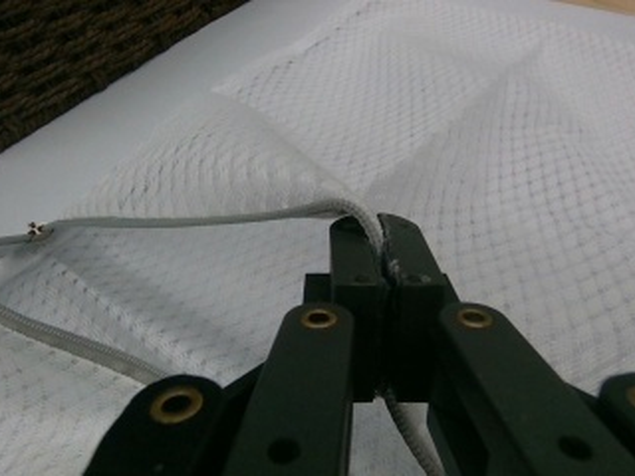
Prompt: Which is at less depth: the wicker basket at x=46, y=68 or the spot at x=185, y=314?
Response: Of the wicker basket at x=46, y=68 and the spot at x=185, y=314, the shallower in depth is the spot at x=185, y=314.

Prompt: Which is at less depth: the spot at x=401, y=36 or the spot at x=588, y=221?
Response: Of the spot at x=401, y=36 and the spot at x=588, y=221, the shallower in depth is the spot at x=588, y=221.

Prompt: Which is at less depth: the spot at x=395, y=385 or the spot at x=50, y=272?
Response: Of the spot at x=395, y=385 and the spot at x=50, y=272, the shallower in depth is the spot at x=395, y=385.

